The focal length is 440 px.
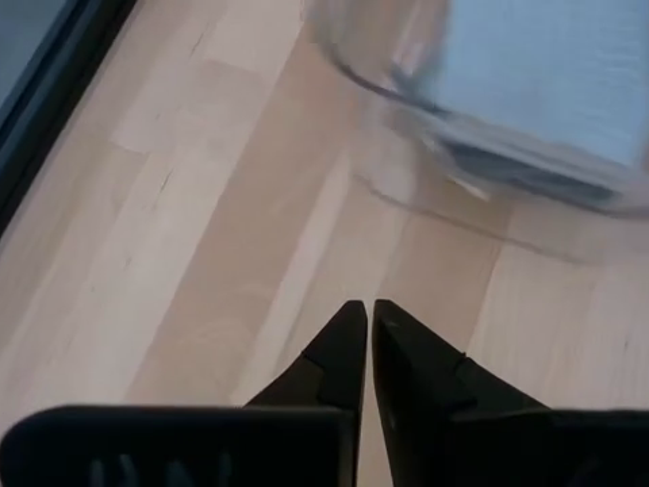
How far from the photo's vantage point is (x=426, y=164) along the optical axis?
0.226m

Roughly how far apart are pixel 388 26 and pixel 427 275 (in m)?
0.142

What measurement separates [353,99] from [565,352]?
16.5 centimetres

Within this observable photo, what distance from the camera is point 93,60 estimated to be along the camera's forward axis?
0.796 ft

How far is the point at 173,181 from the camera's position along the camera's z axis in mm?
231

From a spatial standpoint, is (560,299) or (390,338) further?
(560,299)

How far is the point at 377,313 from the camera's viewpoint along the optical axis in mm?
97

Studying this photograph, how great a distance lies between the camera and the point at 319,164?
0.751ft

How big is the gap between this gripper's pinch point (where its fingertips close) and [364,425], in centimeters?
11.0

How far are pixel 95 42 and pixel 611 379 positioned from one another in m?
0.314

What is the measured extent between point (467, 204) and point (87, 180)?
199 mm

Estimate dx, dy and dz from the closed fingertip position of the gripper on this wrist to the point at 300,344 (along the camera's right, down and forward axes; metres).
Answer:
(-0.023, 0.028, 0.099)

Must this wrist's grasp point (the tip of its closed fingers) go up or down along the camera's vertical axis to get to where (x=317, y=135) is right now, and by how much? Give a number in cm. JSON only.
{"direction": "up", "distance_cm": 7.7}

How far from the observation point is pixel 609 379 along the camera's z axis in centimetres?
19.7

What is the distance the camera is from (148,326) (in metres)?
0.214

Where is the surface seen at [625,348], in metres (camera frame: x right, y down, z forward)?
(0.140, 0.049, 0.200)

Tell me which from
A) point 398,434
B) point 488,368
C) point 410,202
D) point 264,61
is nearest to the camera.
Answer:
point 398,434

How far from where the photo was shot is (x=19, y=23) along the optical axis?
23.8 cm

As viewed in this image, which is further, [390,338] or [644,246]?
[644,246]

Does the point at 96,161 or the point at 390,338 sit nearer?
the point at 390,338

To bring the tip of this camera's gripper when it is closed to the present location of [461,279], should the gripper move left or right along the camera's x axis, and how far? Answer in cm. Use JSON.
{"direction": "right", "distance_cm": 5.5}

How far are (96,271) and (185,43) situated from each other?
0.135 meters

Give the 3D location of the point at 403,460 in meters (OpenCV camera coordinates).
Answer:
(0.015, 0.040, 0.079)

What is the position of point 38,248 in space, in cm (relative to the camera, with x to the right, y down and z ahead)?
(-14.7, 0.3, 22.5)

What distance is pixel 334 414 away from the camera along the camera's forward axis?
0.035 m

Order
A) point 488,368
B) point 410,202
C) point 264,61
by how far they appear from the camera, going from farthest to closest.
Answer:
point 264,61, point 410,202, point 488,368

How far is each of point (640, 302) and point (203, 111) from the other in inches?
9.48
